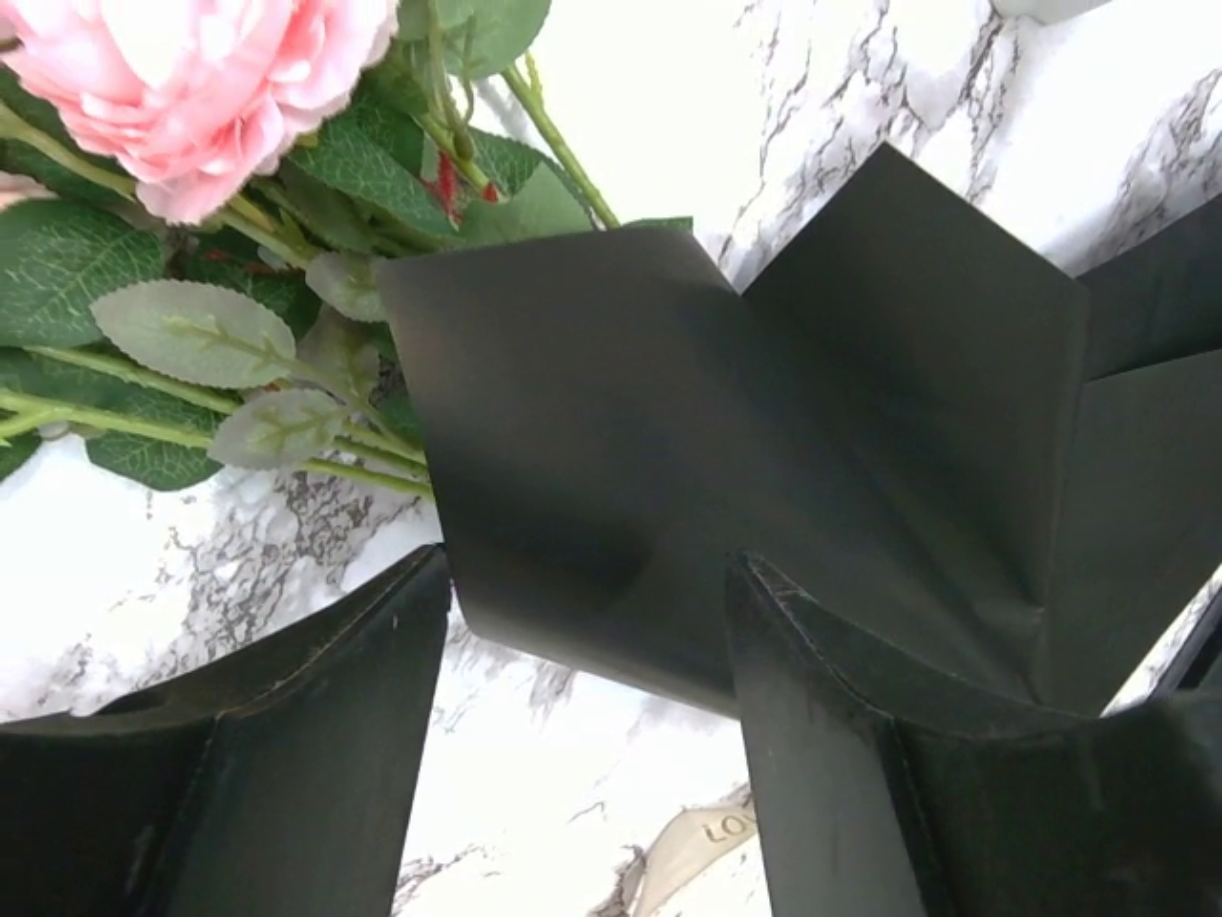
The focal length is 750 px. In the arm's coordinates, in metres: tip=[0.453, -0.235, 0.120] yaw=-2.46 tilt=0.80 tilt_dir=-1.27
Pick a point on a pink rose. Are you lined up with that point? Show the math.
Pink rose: at (191, 77)
Going straight down, the gripper lands at: (562, 544)
Gap right in the picture ~ -0.064 m
Gap up in the picture ~ 0.086 m
Picture right, in the arm's axes = (cos(yaw), sin(yaw)) = (cos(-2.46), sin(-2.46)) = (-0.777, -0.630)
Picture up, in the arm's axes = (-sin(yaw), cos(yaw)) = (0.630, -0.777)
Move = gap right * picture right + gap up * picture up = -0.064 * (-0.777, -0.630) + 0.086 * (0.630, -0.777) = (0.104, -0.027) m
Target = tip + move = (0.453, -0.235) + (0.104, -0.027) = (0.557, -0.262) m
Length of the move = sqrt(0.104**2 + (-0.027)**2) = 0.107 m
Lined up (within 0.02 m)? 0.107 >= 0.02, so no
